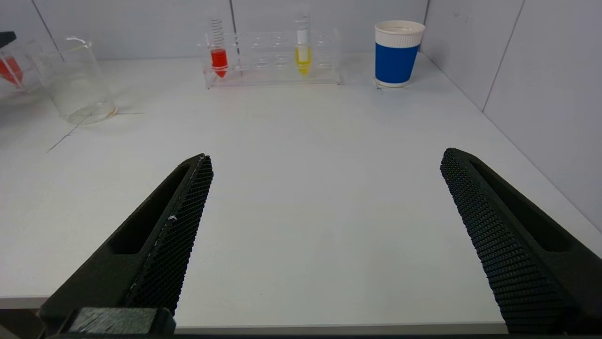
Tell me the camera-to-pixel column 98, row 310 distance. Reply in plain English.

2.4 inches from the camera.

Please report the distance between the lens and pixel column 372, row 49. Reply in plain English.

26.4 inches.

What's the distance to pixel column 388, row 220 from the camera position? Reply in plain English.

The depth is 11.4 inches.

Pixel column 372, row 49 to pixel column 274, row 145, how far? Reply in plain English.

I'd say 16.2 inches.

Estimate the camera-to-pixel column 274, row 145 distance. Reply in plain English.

Close to 15.4 inches.

